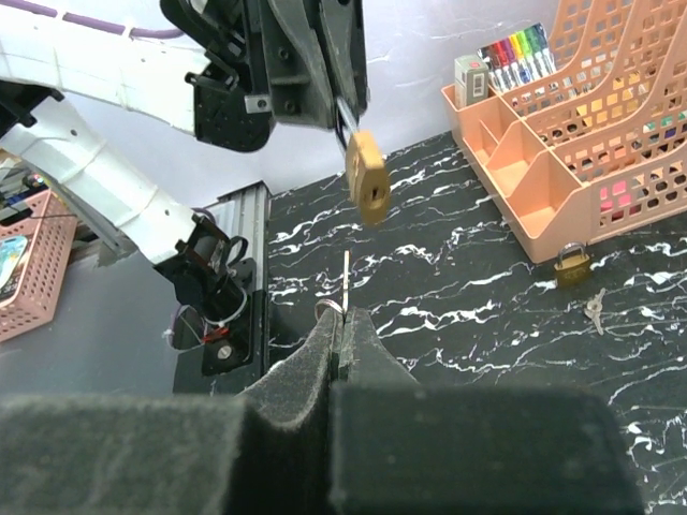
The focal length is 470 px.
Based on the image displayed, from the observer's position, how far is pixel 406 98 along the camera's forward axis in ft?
2.620

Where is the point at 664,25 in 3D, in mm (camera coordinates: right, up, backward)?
(382, 276, -528)

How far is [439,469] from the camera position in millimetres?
30

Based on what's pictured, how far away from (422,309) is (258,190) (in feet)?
1.505

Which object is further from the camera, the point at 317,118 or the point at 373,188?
the point at 317,118

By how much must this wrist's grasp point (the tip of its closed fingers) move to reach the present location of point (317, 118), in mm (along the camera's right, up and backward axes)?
(-14, 90, -90)

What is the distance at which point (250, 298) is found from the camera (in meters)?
0.668

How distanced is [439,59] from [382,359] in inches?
30.00

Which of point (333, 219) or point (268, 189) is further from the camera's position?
point (268, 189)

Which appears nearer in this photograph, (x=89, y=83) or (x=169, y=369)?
(x=89, y=83)

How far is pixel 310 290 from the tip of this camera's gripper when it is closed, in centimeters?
49.6

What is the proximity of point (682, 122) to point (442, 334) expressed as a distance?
0.375 m

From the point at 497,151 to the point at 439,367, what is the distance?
306mm

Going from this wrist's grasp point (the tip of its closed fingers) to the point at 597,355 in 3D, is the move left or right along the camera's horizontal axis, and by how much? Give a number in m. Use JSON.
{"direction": "right", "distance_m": 0.243}

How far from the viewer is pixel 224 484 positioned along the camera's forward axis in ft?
0.118

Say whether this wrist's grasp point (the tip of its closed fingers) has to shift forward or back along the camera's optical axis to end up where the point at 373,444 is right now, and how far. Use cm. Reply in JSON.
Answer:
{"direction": "back", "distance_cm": 11.7}

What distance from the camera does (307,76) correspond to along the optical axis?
0.256 m

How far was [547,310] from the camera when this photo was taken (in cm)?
48.4

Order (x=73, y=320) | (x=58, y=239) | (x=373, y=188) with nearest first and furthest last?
(x=373, y=188) < (x=73, y=320) < (x=58, y=239)

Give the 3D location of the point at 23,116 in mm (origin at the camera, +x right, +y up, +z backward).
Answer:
(-293, 130, -442)

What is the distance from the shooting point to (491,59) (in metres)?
0.691

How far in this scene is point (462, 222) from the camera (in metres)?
0.627

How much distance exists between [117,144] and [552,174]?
693mm

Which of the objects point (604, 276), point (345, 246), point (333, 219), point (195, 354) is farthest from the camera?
point (333, 219)

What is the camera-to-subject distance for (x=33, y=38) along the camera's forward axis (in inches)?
15.21

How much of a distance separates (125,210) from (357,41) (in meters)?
0.344

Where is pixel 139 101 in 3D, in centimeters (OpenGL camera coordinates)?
(-17.1, 13.1, -39.9)
